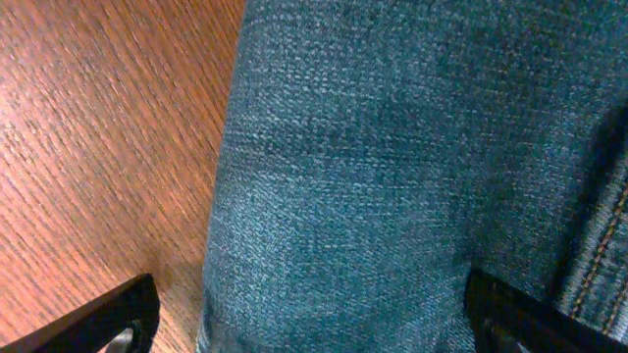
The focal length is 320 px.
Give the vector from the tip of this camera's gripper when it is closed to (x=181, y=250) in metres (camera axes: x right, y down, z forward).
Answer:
(-0.042, -0.010, 0.007)

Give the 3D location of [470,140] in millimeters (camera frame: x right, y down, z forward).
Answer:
(44, -10, 90)

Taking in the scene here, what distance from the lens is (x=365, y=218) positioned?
0.284 ft

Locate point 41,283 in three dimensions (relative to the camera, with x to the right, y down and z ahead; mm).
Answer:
(-82, 32, 94)

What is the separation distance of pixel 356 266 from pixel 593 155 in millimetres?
79

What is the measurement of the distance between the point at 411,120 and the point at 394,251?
3.7cm

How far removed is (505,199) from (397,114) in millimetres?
46

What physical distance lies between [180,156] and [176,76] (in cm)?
2.4

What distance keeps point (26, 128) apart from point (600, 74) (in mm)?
164

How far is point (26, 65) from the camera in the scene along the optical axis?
8.6cm

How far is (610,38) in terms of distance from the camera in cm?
8.8

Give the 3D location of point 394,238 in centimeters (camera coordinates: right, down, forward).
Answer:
(2.3, 1.7, 9.0)

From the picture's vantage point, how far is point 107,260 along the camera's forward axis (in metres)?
0.097

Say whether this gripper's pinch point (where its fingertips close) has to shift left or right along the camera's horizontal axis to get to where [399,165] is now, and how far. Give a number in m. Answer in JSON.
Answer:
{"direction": "right", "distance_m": 0.024}

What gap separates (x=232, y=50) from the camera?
9.7 centimetres

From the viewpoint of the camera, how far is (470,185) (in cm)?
9.4

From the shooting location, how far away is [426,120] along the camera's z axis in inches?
3.36

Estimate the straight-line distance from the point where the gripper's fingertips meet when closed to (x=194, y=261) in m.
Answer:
0.040

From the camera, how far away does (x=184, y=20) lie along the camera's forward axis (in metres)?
0.093

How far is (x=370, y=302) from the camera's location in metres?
0.093

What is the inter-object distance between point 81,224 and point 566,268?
5.93 inches
